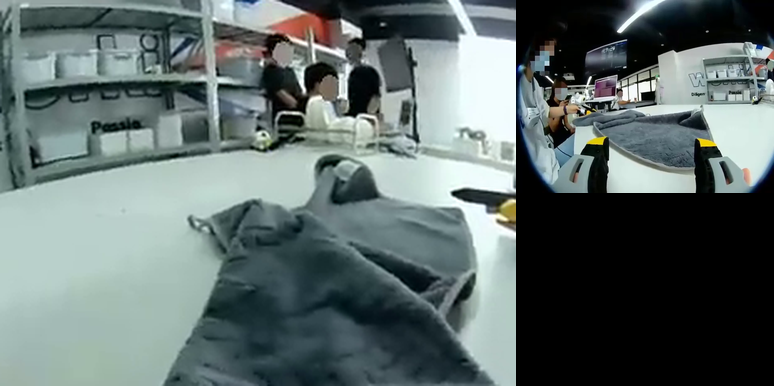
> Can you tell how far pixel (197, 270) is from the camera?
Its depth is about 327 millimeters.
> What's the camera's distance to the white table at (29, 306)?
Approximately 242 millimeters.
> So how far is the white table at (29, 306) from pixel (85, 177)?
834 millimeters
> What's the distance between pixel (189, 142) and pixel (197, 270)?
They're about 2844 millimeters apart.
> Using depth, how far is pixel (401, 315) from pixel (131, 261)?
They're about 268 millimeters apart.
> Can you tell how far pixel (116, 13) is from the camera?
Approximately 2333 millimeters.
> I need to know: is pixel (189, 142) over 1000 millimeters from the camera?
yep
> Which object lies further away from the lens, pixel (166, 18) or pixel (401, 315)?
The farther one is pixel (166, 18).
